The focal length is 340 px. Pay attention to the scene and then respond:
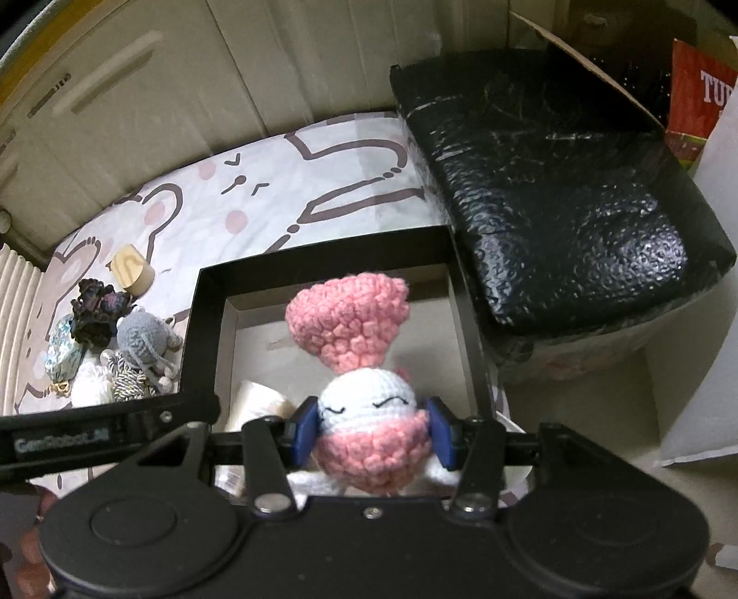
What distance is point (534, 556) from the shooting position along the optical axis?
39 mm

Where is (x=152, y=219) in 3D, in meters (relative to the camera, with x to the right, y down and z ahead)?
(-0.322, -0.143, 0.401)

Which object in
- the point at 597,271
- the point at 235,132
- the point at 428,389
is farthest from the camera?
the point at 235,132

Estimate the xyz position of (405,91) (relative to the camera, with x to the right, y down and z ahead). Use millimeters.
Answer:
(31, -243, 306)

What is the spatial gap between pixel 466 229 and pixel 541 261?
0.056 meters

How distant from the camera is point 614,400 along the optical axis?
1.202 ft

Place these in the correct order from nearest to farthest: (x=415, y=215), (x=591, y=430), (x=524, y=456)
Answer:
(x=524, y=456) → (x=415, y=215) → (x=591, y=430)

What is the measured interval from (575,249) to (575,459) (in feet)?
0.555

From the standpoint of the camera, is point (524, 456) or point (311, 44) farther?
point (311, 44)

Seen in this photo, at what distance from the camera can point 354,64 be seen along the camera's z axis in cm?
34.6

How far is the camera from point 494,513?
52 millimetres

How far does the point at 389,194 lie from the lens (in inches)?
13.44

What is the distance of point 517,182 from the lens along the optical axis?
0.223 m

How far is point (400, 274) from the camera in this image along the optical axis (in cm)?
27.7

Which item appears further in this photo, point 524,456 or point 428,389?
point 428,389

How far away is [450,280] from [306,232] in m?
0.158

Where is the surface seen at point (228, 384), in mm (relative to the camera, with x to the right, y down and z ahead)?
(-123, 54, 263)

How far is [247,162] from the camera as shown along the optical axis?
1.330ft

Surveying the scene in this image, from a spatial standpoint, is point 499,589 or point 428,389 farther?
point 428,389

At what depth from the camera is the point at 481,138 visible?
24.6 centimetres

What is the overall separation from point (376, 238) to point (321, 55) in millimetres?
290

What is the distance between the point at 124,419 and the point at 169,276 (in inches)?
12.06

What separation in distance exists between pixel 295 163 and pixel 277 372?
0.874 ft
